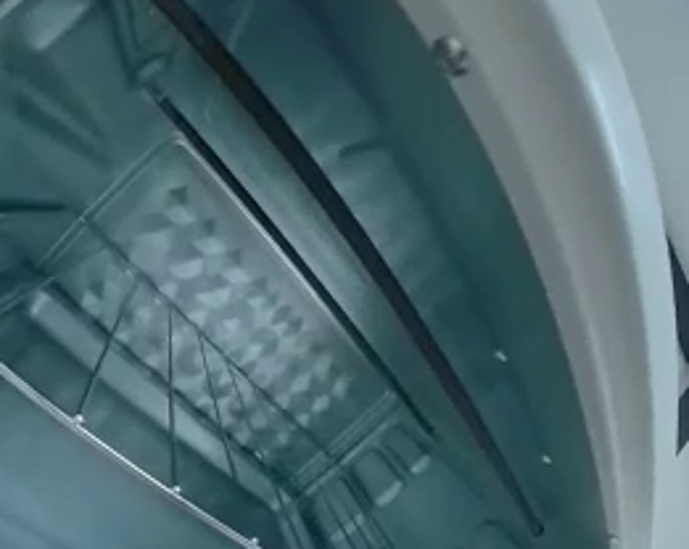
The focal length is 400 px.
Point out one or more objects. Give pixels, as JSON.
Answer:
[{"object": "wire rack", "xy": [133, 357]}]

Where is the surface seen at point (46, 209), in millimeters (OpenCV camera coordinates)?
(-146, -40, 172)

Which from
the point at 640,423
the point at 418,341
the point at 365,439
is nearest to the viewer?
the point at 640,423

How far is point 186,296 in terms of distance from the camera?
0.908 feet

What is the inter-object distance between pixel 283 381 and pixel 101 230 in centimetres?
18.4

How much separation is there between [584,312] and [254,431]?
0.297m

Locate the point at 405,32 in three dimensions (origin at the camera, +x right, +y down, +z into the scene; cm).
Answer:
(1.1, -4.2, 6.8)

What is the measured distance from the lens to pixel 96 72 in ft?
0.322

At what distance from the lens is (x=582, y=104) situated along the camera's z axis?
63 millimetres

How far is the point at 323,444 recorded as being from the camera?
0.347 metres

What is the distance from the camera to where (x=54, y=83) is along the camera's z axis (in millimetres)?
82

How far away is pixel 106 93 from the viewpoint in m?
0.118

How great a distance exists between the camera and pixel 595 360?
8.8cm

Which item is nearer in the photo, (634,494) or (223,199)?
(634,494)

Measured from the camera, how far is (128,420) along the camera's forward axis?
229 millimetres

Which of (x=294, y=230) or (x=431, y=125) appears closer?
(x=431, y=125)

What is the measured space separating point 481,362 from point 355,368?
218mm

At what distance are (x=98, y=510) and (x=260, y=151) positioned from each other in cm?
19.8
